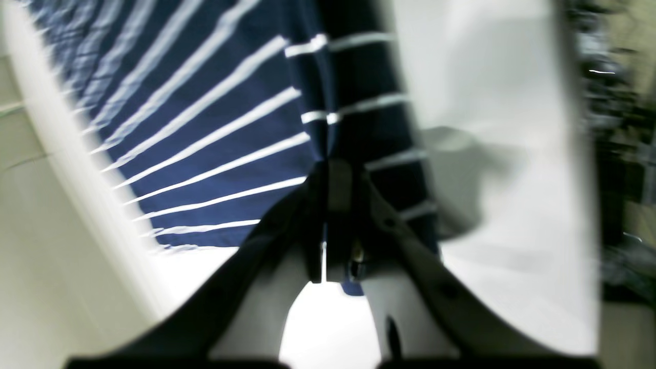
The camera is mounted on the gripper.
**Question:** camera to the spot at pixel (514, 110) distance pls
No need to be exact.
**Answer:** 0.12 m.

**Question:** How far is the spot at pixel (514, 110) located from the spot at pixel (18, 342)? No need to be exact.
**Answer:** 0.69 m.

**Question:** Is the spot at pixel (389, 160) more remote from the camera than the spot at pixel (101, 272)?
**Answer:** No.

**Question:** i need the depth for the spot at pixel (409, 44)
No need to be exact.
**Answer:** 0.13 m.

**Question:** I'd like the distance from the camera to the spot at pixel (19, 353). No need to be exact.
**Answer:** 0.41 m.

